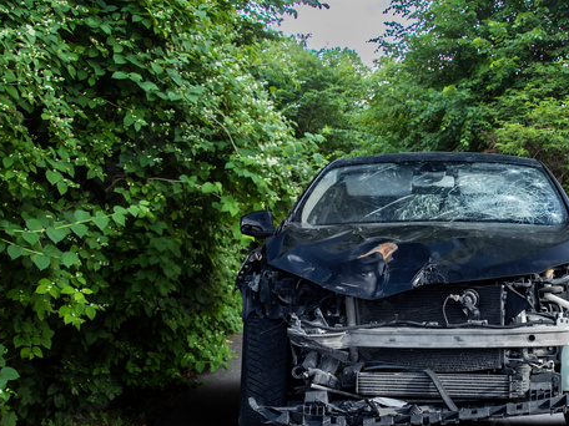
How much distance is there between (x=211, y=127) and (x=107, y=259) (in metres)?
0.91

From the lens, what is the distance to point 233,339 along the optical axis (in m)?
6.31

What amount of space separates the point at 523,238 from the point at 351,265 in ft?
2.97

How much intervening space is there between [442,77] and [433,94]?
1.16 meters

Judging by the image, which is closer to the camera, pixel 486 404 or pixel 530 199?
pixel 486 404

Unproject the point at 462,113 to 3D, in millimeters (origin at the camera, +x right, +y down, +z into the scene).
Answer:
(3915, -2154, 12633)

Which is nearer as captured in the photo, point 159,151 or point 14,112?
point 14,112

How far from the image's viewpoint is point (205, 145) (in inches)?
130

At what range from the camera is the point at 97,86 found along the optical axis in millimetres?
3283

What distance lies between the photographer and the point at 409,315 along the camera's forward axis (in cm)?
269

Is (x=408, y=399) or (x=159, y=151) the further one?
(x=159, y=151)

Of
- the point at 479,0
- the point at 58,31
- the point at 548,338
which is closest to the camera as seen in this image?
the point at 548,338

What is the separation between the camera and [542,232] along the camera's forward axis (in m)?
3.02

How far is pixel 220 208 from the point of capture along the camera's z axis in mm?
3342

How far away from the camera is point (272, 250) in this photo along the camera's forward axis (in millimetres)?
3101

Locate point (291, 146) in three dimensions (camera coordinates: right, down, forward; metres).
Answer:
(0.06, -0.41, 3.77)

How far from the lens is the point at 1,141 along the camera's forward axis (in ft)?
8.59

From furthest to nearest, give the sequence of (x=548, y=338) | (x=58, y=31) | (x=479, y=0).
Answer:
(x=479, y=0) > (x=58, y=31) > (x=548, y=338)

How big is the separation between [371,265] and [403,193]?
1.14m

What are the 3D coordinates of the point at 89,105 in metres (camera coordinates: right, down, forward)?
(-0.93, -0.52, 3.08)

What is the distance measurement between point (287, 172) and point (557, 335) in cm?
179

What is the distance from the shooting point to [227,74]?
3514 millimetres

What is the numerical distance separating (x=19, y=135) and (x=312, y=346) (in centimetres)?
155
